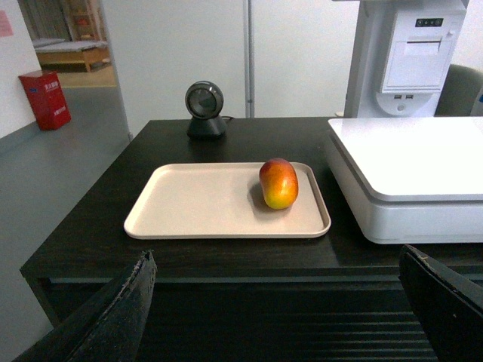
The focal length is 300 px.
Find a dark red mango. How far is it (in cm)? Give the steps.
Location: (278, 182)
Edge pixels: (261, 187), (297, 179)
Size in the image = sqrt((297 - 261)^2 + (187 - 179)^2) = 37 px
Real size: about 5.7 cm
Depth = focal length * real size / size in the image = 300 * 5.7 / 37 = 46.2 cm
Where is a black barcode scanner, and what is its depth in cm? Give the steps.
Location: (204, 111)
Edge pixels: (203, 80), (207, 138)
Size in the image = sqrt((207 - 203)^2 + (138 - 80)^2) = 58 px
Real size: about 13.3 cm
Depth = focal length * real size / size in the image = 300 * 13.3 / 58 = 68.8 cm
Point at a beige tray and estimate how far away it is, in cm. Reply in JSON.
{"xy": [196, 204], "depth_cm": 49.9}
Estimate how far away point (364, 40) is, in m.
0.608
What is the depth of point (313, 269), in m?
0.378
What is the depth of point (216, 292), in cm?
39.1
